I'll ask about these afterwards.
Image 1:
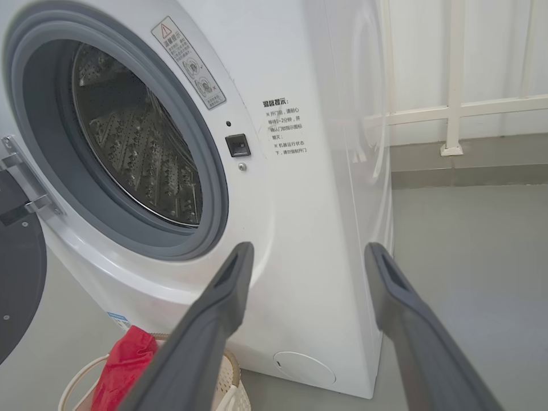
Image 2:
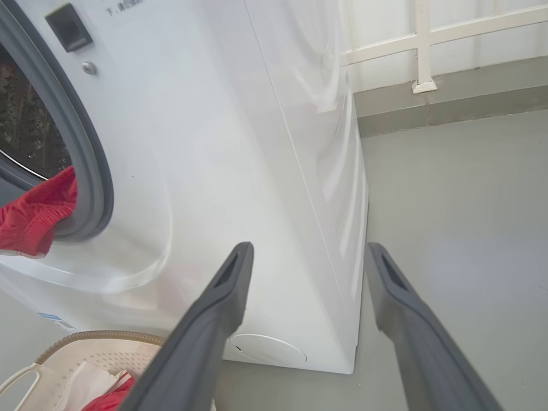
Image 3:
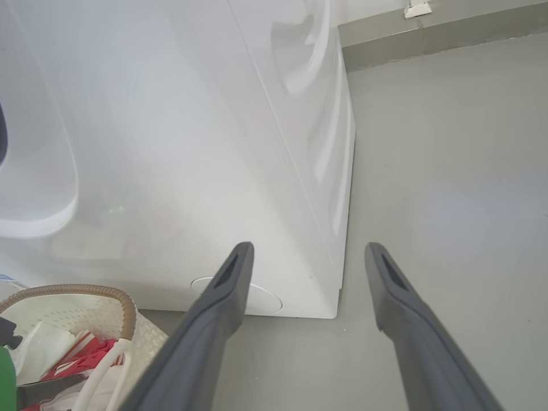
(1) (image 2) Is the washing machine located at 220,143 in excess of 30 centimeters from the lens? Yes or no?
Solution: No
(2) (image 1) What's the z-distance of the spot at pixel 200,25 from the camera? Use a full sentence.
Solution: The z-distance from the camera to the spot at pixel 200,25 is 19.2 centimeters.
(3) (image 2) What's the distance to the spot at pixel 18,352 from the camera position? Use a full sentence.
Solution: The spot at pixel 18,352 is at a depth of 60.8 centimeters.
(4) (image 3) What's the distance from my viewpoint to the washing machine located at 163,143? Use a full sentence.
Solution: The distance from the camera to the washing machine located at 163,143 is 14.7 centimeters.
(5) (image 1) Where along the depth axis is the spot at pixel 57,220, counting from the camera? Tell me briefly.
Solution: The spot at pixel 57,220 sits 47.3 centimeters from the camera.
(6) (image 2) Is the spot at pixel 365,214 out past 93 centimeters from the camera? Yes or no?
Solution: No
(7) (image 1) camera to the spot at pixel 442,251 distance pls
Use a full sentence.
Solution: Relative to the camera, the spot at pixel 442,251 sits at a depth of 61.1 centimeters.
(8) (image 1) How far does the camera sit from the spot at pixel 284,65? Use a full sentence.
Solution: The spot at pixel 284,65 is at a depth of 18.2 centimeters.
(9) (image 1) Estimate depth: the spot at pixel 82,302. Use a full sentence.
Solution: Relative to the camera, the spot at pixel 82,302 sits at a depth of 81.5 centimeters.
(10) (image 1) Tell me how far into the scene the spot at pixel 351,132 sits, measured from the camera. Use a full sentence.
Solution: The estimated depth of the spot at pixel 351,132 from the camera is 26.1 centimeters.
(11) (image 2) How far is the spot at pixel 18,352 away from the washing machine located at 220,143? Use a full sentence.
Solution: The 3D distance between the spot at pixel 18,352 and the washing machine located at 220,143 comes to 76.4 centimeters.
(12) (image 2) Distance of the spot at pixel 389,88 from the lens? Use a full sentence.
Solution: The camera is separated from the spot at pixel 389,88 by 81.4 centimeters.
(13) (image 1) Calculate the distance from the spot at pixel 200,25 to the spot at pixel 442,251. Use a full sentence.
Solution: The spot at pixel 200,25 and the spot at pixel 442,251 are 64.9 centimeters apart.
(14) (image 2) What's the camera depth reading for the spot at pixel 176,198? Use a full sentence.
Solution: The camera sees the spot at pixel 176,198 at a depth of 19.5 centimeters.
